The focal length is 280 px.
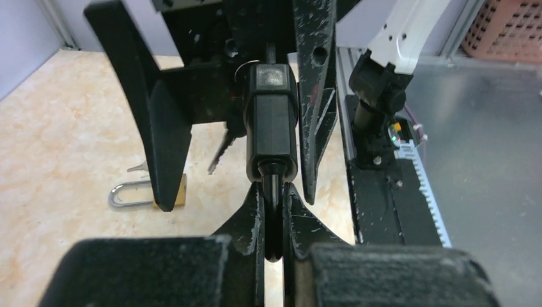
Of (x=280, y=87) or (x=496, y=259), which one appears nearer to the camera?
(x=280, y=87)

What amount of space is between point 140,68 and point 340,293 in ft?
0.54

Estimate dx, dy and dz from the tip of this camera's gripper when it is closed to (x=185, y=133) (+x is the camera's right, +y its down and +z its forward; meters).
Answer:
(-0.065, -0.034, 0.050)

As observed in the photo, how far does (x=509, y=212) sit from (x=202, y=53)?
50.3 cm

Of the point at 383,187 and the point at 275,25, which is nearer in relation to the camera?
the point at 275,25

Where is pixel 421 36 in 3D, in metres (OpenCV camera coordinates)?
(0.202, -0.161, 0.378)

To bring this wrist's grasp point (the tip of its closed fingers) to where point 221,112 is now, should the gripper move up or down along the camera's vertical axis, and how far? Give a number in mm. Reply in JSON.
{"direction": "up", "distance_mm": 50}

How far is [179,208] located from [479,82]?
0.72 m

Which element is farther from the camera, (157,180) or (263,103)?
(157,180)

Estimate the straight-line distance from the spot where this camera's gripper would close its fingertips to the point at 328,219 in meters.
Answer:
0.29

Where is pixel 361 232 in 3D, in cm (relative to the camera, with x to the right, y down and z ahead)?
(12.5, 11.5, 40.0)

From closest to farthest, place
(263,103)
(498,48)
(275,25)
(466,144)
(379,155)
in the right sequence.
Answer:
(263,103), (275,25), (379,155), (466,144), (498,48)

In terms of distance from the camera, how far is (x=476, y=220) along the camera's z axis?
41.4 centimetres

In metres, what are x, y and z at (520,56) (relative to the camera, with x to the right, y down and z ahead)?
(0.625, -0.247, 0.697)

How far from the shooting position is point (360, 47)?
734mm

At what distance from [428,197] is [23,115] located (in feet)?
2.52

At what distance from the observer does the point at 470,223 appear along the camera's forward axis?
1.346ft

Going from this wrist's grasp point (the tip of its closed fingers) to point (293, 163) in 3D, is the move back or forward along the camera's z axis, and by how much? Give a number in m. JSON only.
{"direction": "back", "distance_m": 0.031}

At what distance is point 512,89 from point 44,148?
3.250 feet

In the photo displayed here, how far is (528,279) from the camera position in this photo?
35.9 centimetres

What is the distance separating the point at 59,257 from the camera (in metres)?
0.37

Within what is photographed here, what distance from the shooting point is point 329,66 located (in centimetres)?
16.5

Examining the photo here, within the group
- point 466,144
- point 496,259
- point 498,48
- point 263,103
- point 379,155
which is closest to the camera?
point 263,103

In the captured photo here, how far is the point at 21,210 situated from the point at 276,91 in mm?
486

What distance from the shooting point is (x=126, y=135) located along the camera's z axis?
0.52 metres

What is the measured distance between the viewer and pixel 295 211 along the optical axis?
100mm

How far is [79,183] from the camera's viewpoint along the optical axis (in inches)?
17.42
